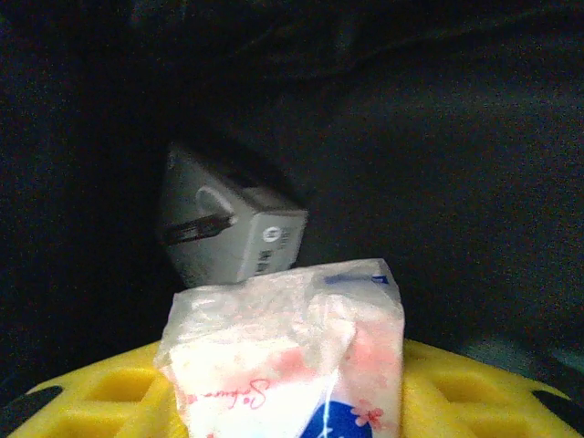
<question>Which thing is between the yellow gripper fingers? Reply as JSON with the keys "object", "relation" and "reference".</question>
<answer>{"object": "packet with a floral design", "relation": "between", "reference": "yellow gripper fingers"}</answer>
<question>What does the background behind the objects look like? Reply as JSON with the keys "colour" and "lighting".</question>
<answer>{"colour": "black", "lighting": "dim"}</answer>
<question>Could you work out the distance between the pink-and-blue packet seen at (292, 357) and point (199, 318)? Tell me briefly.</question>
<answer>roughly 0.022 meters</answer>
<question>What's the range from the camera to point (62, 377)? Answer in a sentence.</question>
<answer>Point (62, 377) sits about 0.068 meters away.</answer>
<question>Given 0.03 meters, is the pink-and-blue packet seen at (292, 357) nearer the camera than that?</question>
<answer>no</answer>
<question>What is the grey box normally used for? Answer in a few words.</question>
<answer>Holding or packaging a product</answer>
